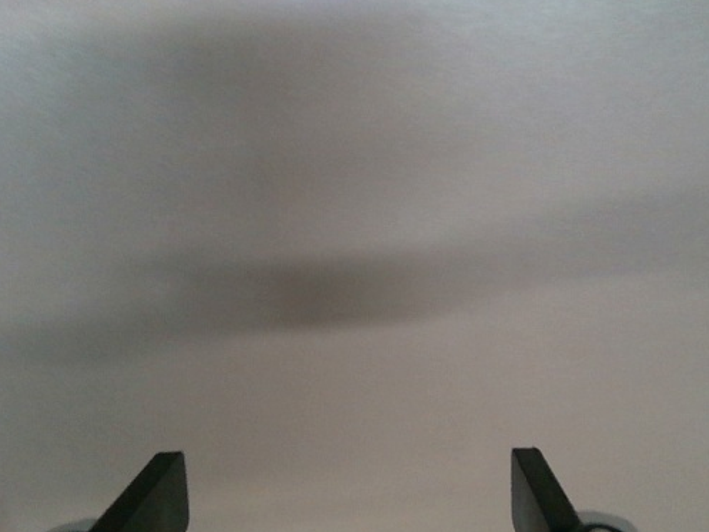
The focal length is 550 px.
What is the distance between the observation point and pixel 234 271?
27.4 centimetres

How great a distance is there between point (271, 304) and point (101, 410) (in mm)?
121

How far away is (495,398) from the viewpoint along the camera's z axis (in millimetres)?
295

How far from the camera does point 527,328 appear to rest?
27.6 centimetres

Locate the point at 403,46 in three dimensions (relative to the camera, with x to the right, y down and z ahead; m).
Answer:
(0.020, -0.091, 0.225)

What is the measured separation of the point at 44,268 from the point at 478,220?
213mm

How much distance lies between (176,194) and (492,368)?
0.590 ft

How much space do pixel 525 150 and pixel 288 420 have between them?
7.48 inches

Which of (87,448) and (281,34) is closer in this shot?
(281,34)

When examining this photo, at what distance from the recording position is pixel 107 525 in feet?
0.388

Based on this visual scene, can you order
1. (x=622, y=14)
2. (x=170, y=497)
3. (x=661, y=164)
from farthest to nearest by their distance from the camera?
(x=661, y=164), (x=622, y=14), (x=170, y=497)

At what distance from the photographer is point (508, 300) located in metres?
0.270

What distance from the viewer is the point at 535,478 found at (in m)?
0.129

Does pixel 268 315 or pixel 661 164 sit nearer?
pixel 661 164

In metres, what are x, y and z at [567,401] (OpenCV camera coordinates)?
(0.115, 0.074, 0.293)

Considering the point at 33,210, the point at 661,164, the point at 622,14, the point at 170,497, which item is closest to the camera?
the point at 170,497

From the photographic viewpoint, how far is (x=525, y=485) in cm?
13.3

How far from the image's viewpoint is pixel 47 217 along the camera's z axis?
26.8 centimetres

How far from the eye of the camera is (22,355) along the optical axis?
0.303 meters

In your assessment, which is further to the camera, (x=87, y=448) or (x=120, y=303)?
(x=87, y=448)

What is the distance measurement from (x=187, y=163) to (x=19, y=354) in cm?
14.7

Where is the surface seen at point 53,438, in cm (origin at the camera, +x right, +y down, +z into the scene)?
(-17.2, 9.9, 32.6)

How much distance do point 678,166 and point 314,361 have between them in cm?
19.9
